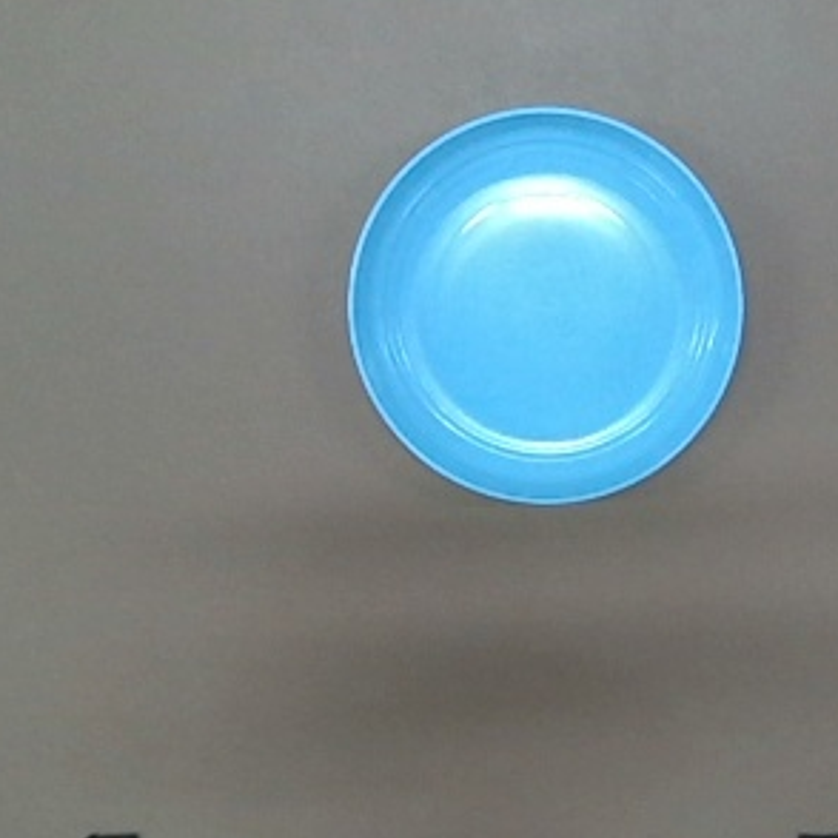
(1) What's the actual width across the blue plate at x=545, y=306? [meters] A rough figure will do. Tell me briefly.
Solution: To fit around the blue plate at x=545, y=306, the fingers should spread 0.20 m.
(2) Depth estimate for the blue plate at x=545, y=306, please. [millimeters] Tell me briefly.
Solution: Measured from the camera, the blue plate at x=545, y=306 is 567 mm away.
